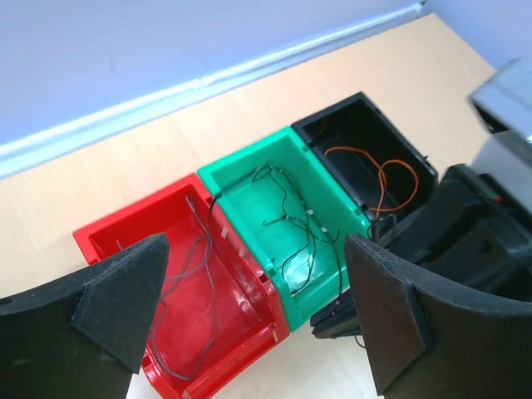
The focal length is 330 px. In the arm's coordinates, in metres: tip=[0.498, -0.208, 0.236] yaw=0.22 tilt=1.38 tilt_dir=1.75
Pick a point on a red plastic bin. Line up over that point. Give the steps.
Red plastic bin: at (252, 320)
Spot straight below the gripper: (225, 316)
Gap right in the picture ≈ 0.029 m
Gap up in the picture ≈ -0.003 m
Picture right, in the arm's axes = (cos(yaw), sin(yaw)) = (cos(0.22), sin(0.22)) = (0.976, 0.218)
Picture up, in the arm's axes = (-sin(yaw), cos(yaw)) = (-0.218, 0.976)
Move = gap right × picture right + gap up × picture up = 0.029 × (0.976, 0.218) + (-0.003) × (-0.218, 0.976) = (0.029, 0.003) m
Goal = tip + move = (0.498, -0.208) + (0.029, 0.003) = (0.527, -0.205) m
Distance to move = √(0.029² + 0.003²) = 0.029 m
Lined up to begin with (within 0.02 m)? 0.029 ≥ 0.02, so no
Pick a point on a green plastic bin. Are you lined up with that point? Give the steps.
Green plastic bin: at (252, 204)
Spot straight below the gripper: (225, 316)
Gap right in the picture ≈ 0.025 m
Gap up in the picture ≈ 0.132 m
Picture right, in the arm's axes = (cos(yaw), sin(yaw)) = (cos(0.22), sin(0.22)) = (0.976, 0.218)
Picture up, in the arm's axes = (-sin(yaw), cos(yaw)) = (-0.218, 0.976)
Move = gap right × picture right + gap up × picture up = 0.025 × (0.976, 0.218) + 0.132 × (-0.218, 0.976) = (-0.004, 0.134) m
Goal = tip + move = (0.498, -0.208) + (-0.004, 0.134) = (0.494, -0.074) m
Distance to move = √((-0.004)² + 0.134²) = 0.134 m
Lined up (within 0.02 m)? 0.134 ≥ 0.02, so no
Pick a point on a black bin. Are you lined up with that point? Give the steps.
Black bin: at (353, 124)
Spot straight below the gripper: (225, 316)
Gap right in the picture ≈ 0.157 m
Gap up in the picture ≈ 0.247 m
Picture right, in the arm's axes = (cos(yaw), sin(yaw)) = (cos(0.22), sin(0.22)) = (0.976, 0.218)
Picture up, in the arm's axes = (-sin(yaw), cos(yaw)) = (-0.218, 0.976)
Move = gap right × picture right + gap up × picture up = 0.157 × (0.976, 0.218) + 0.247 × (-0.218, 0.976) = (0.099, 0.275) m
Goal = tip + move = (0.498, -0.208) + (0.099, 0.275) = (0.597, 0.067) m
Distance to move = √(0.099² + 0.275²) = 0.292 m
Lined up (within 0.02 m)? 0.292 ≥ 0.02, so no
